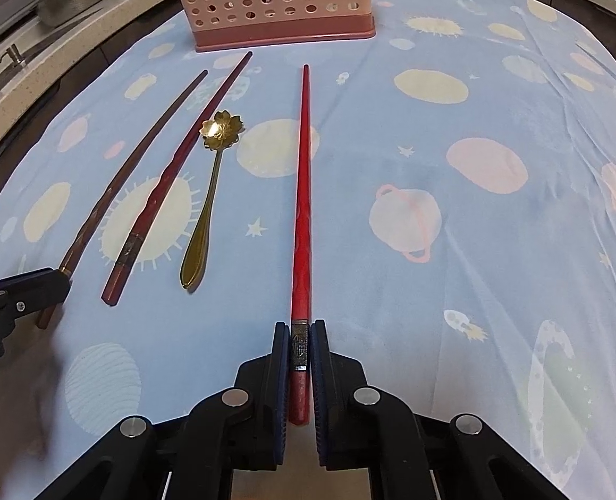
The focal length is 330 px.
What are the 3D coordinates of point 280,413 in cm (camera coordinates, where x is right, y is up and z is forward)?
(-0.7, -4.0, 7.5)

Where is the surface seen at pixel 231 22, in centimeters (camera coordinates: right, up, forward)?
(-7.1, 21.7, 25.2)

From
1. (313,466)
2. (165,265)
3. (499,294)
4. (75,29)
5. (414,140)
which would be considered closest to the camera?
(313,466)

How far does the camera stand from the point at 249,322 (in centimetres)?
13.2

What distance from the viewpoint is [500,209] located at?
14.4 centimetres

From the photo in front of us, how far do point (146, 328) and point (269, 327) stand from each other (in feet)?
0.193

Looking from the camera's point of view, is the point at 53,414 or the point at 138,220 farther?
the point at 138,220

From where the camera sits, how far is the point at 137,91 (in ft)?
0.842

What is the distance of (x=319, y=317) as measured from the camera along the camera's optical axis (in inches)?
5.11

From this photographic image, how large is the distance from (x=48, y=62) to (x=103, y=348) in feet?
1.430

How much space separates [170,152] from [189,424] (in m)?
0.181

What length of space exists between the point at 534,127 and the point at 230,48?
0.894 feet

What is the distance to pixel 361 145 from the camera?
177mm

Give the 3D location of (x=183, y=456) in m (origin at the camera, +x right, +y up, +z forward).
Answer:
(-0.025, -0.042, 0.053)

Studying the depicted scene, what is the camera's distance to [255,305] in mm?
136

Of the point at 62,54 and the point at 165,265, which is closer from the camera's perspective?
the point at 165,265

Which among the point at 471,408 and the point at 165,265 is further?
the point at 165,265

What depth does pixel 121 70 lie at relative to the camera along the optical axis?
29.8cm

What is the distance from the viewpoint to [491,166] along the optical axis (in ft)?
0.521

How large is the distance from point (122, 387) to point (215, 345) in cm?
5.1

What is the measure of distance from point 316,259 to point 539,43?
1.194 feet

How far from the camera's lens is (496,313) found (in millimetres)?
120

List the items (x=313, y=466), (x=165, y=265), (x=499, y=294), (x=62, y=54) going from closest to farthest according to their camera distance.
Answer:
(x=313, y=466) < (x=499, y=294) < (x=165, y=265) < (x=62, y=54)
